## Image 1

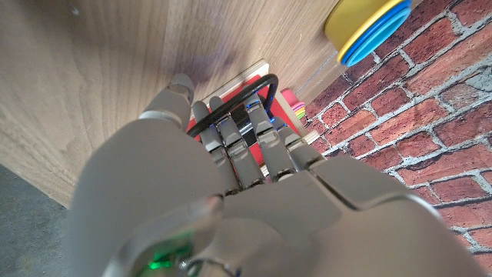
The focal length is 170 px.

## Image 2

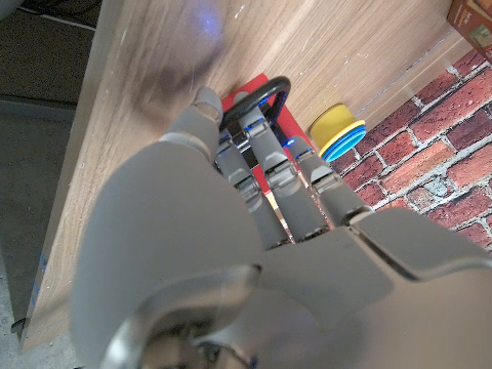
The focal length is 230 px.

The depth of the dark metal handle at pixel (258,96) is 5.5 inches.
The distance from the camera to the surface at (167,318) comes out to 1.9 inches.
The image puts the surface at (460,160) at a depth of 22.8 inches.
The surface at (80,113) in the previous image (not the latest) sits 4.9 inches from the camera.
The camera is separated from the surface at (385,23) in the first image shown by 7.2 inches.
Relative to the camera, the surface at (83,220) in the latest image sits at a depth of 9.6 inches.
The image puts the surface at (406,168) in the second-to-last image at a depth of 21.4 inches.
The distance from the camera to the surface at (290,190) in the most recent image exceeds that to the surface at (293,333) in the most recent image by 2.6 inches.
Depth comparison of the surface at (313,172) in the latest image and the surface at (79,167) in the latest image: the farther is the surface at (79,167) in the latest image.
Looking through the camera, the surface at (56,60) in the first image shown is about 3.6 inches away.
